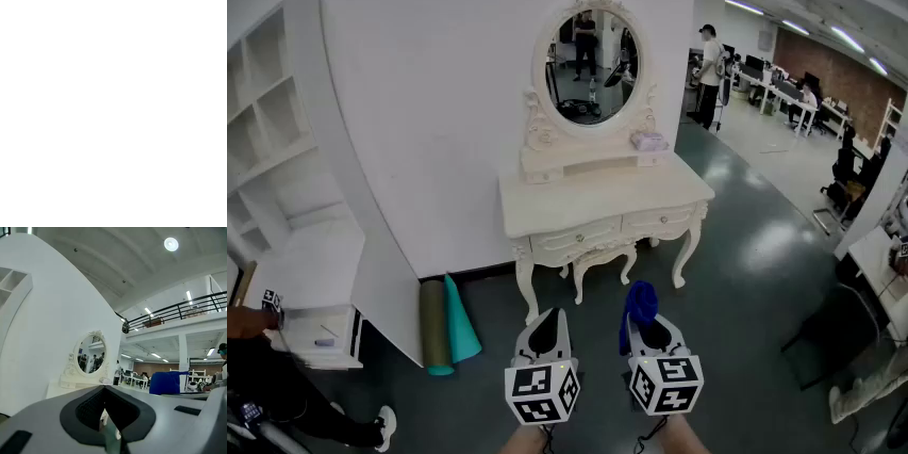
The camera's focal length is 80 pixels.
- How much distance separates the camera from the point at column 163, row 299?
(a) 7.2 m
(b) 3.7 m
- b
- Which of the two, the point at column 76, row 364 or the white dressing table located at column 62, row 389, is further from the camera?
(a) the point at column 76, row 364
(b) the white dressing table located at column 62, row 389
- a
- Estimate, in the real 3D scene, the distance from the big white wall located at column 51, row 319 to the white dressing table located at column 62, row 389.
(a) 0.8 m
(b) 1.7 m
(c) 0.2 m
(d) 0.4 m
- a
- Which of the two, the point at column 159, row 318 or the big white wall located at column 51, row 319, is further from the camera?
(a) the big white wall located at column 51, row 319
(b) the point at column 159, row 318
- b
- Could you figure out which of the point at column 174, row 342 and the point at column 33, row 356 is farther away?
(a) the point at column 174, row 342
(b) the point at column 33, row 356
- a
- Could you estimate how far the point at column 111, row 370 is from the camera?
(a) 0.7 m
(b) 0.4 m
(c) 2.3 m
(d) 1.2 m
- d
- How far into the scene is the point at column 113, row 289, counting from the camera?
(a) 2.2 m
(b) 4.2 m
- b
